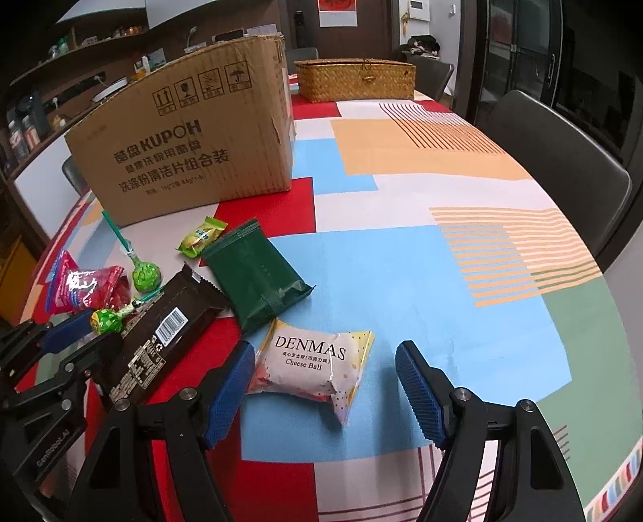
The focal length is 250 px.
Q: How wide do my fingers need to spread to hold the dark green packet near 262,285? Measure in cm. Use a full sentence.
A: The breadth of the dark green packet near 262,285 is about 4.5 centimeters.
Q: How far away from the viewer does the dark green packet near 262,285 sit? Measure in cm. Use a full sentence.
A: The dark green packet near 262,285 is at a depth of 15.1 centimeters.
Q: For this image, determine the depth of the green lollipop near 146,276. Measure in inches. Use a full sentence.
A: Relative to the camera, the green lollipop near 146,276 sits at a depth of 6.1 inches.
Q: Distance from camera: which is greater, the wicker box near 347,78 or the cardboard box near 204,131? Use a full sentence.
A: Of the wicker box near 347,78 and the cardboard box near 204,131, the one farther from the camera is the wicker box.
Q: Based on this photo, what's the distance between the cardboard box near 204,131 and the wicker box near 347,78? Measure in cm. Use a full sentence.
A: The Euclidean distance from the cardboard box near 204,131 to the wicker box near 347,78 measures 40.0 centimeters.
